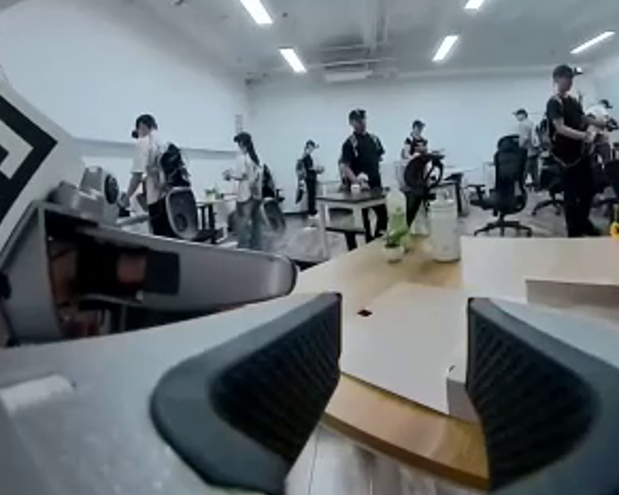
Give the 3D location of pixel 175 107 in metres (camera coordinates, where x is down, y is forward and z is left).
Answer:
(-1.828, 4.294, 1.969)

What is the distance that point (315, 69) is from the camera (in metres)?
5.278

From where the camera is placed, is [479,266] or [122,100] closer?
[479,266]

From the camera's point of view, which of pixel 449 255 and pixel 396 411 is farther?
pixel 449 255

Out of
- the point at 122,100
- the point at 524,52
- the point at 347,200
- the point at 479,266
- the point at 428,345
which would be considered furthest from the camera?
the point at 524,52

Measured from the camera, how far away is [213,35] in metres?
4.399

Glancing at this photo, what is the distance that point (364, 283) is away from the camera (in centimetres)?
81.2

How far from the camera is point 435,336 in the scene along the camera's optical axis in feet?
1.686

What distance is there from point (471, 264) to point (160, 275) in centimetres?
78.4

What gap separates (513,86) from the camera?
451.6cm

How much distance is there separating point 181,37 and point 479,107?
508.9 cm

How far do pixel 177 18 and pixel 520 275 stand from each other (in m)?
4.983

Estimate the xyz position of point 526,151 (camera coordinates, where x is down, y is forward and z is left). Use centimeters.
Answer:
(-88.6, 269.4, -220.1)

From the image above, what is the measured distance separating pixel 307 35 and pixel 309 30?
0.190m

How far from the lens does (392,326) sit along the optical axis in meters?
0.586

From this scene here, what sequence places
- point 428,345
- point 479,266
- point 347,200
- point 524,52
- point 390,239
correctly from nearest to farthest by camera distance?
point 428,345, point 479,266, point 390,239, point 347,200, point 524,52

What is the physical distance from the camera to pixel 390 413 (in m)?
0.388

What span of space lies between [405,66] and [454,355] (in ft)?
18.682

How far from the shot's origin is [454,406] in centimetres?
33.8

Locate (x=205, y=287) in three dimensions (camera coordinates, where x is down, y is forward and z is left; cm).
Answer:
(2.0, 16.4, 5.0)

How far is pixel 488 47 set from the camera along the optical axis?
14.452 ft

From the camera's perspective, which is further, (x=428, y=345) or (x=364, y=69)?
(x=364, y=69)

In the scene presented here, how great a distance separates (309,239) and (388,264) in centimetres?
377.5
